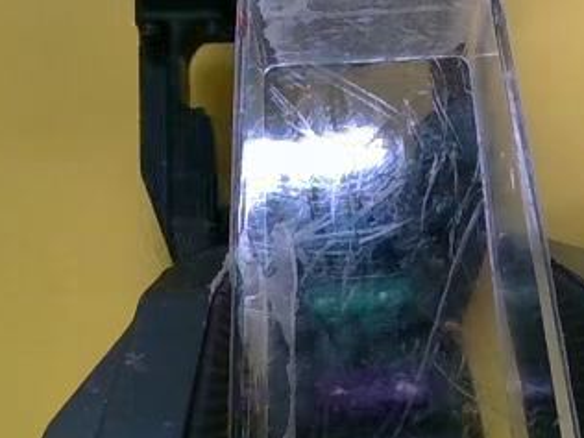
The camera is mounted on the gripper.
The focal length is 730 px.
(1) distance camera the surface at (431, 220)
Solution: 98 millimetres
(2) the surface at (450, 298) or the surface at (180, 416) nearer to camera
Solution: the surface at (180, 416)
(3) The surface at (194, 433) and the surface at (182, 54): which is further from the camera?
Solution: the surface at (182, 54)
